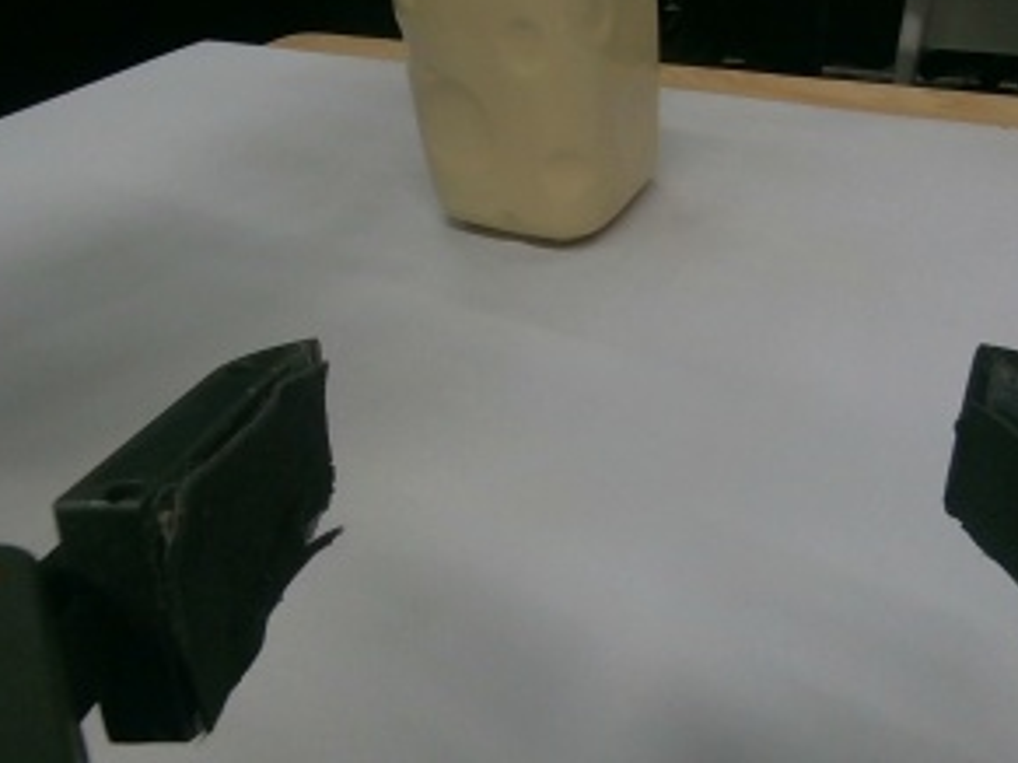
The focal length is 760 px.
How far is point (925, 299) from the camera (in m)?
0.262
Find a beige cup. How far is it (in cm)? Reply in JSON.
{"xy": [522, 12], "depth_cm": 25.1}
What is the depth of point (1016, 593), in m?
0.171
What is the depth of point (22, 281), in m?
0.333
